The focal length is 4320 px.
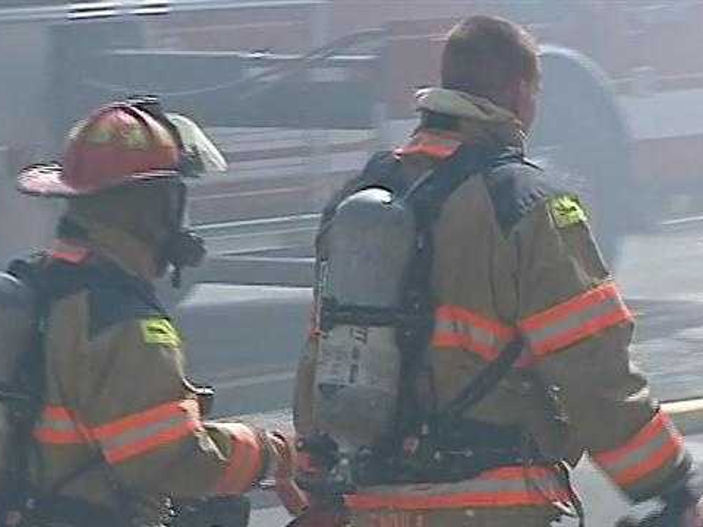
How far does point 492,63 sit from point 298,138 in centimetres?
1082

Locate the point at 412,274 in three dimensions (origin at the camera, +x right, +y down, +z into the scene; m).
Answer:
(0.10, 0.02, 6.93)

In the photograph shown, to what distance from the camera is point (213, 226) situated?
17.6 meters

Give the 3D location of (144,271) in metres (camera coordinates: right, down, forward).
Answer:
(-0.33, 0.01, 6.95)

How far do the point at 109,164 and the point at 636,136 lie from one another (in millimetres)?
12872

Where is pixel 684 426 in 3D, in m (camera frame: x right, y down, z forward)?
(1.24, 0.61, 16.09)

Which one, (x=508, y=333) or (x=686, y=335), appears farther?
(x=686, y=335)

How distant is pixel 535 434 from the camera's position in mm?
7031

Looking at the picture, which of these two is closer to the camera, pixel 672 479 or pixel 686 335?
pixel 672 479

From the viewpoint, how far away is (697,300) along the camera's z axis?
1934cm

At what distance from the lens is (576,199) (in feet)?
23.2

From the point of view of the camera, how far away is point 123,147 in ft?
22.6

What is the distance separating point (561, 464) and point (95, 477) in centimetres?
80

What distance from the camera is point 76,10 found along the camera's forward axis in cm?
1715

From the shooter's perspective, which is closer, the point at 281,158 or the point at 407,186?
the point at 407,186

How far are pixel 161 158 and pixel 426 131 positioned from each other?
0.54 m

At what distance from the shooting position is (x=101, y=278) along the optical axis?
6.81m

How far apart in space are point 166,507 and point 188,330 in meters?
10.5

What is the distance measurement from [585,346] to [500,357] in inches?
6.6

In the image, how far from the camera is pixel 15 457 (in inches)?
267

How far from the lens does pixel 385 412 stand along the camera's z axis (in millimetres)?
6888
